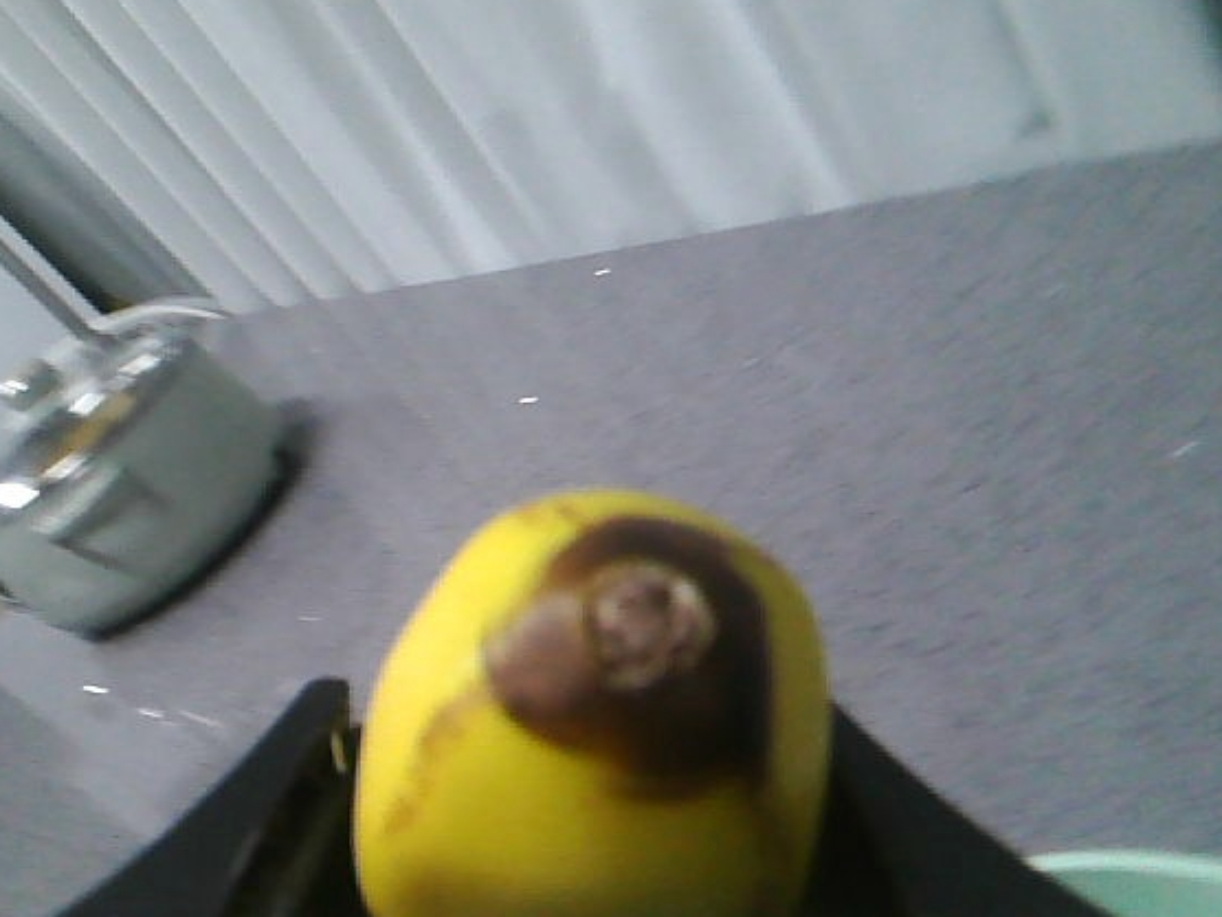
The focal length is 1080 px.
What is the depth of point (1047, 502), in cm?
43.6
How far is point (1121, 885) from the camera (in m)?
0.232
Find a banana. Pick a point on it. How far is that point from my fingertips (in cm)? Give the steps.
Where the fingertips would meet: pixel (561, 753), depth ≈ 11.7 cm
Banana: pixel (592, 777), depth ≈ 7.0 cm
Ahead = object depth - fingertip depth = 7.0 - 11.7 = -4.7 cm
Right of the fingertips ≈ 0.1 cm
Down from the fingertips ≈ -1.1 cm
Total distance = √(ahead² + right² + down²) = √((-4.7)² + 0.1² + (-1.1)²) = 4.8 cm
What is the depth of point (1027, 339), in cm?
51.1
